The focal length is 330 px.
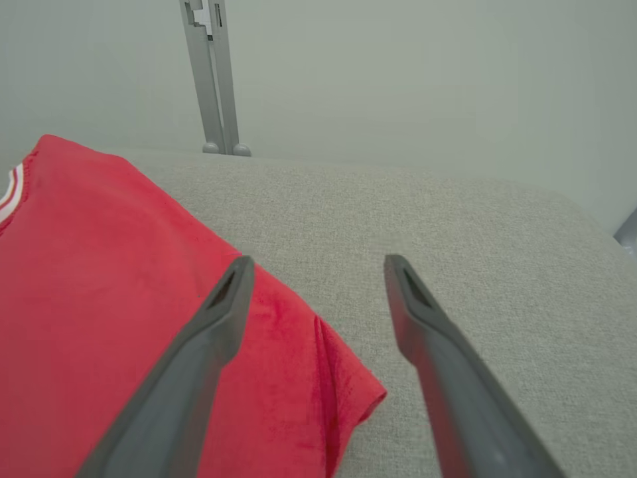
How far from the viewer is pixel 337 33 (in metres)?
0.568

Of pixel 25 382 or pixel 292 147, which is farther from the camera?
pixel 292 147

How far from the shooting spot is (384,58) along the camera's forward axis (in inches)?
23.13

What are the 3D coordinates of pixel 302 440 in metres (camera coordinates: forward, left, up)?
(0.164, 0.008, -0.102)

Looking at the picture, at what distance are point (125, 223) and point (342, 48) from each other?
51.3cm

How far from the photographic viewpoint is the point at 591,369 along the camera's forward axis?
23.0cm

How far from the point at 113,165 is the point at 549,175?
0.806 meters

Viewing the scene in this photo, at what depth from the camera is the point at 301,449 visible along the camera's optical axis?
16.2 centimetres

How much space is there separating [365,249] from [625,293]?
0.764 ft

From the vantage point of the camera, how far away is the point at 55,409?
6.06 inches

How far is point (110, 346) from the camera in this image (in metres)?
0.174

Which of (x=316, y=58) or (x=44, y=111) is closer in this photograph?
(x=316, y=58)

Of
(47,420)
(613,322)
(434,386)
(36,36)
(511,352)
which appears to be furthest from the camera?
(36,36)

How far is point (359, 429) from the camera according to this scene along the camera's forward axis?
18.9cm

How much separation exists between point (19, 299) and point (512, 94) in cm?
75.2

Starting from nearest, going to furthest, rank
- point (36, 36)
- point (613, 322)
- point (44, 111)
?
point (613, 322) → point (36, 36) → point (44, 111)

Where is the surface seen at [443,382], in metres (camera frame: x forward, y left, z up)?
(0.069, -0.026, -0.030)

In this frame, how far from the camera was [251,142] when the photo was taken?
2.339 ft

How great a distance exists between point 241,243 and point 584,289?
30.2 cm

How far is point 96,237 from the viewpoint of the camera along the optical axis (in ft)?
0.748

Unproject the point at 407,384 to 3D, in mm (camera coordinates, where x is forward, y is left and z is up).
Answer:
(210, -57, -92)

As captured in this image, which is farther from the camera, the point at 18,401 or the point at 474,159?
the point at 474,159

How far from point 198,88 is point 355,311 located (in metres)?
0.601
